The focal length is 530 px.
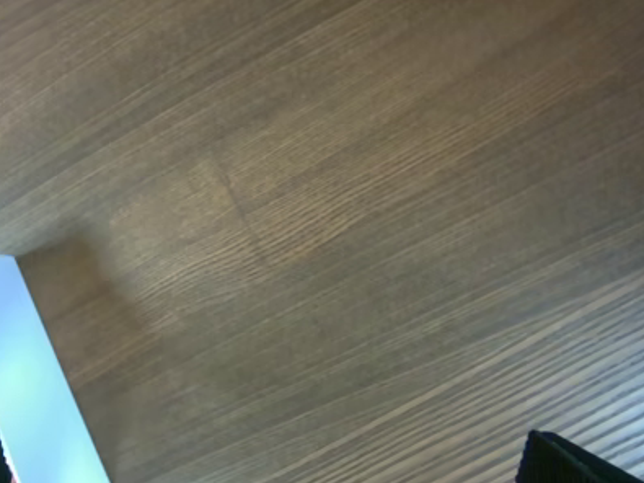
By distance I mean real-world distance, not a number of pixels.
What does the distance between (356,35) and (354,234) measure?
0.14 m

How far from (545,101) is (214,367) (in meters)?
0.29

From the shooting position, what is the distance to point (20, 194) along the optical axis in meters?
0.39

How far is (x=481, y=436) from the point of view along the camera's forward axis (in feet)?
1.15

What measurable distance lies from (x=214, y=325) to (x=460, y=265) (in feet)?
0.57

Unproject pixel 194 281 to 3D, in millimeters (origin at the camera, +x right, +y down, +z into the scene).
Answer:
(-92, 29, 373)

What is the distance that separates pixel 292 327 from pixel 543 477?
0.28 m

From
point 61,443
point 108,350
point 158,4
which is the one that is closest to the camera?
point 61,443

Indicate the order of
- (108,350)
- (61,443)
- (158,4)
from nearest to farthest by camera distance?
1. (61,443)
2. (108,350)
3. (158,4)

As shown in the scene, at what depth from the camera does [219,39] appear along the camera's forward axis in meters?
0.40

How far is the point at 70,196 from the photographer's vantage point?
1.267ft

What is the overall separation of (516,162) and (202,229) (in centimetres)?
21.9

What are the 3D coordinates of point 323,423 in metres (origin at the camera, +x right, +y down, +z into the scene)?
(0.000, 0.123, 0.356)

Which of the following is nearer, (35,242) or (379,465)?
(379,465)

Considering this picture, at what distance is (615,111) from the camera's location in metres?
0.37

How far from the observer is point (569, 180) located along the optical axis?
0.37 m

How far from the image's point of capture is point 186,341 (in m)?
0.37

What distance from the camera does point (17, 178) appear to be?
1.281 feet

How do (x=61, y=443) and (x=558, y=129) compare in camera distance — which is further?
(x=558, y=129)

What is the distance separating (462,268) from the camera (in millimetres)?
365

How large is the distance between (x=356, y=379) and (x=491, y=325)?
0.313 feet

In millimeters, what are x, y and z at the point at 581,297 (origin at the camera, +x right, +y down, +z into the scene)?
(165, 37, 359)

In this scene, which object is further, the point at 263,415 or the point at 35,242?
the point at 35,242
